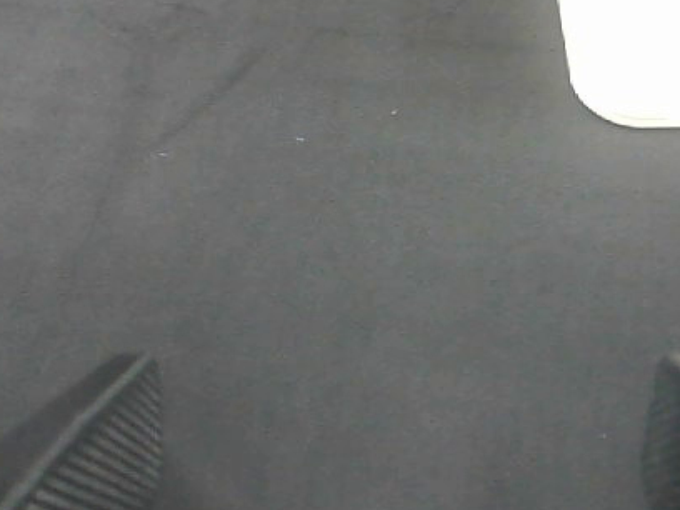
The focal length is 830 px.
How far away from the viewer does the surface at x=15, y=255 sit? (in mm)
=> 385
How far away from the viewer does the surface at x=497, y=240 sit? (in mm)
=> 372
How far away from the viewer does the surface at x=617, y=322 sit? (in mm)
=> 349
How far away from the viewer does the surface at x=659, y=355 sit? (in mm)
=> 340
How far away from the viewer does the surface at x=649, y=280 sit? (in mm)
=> 357
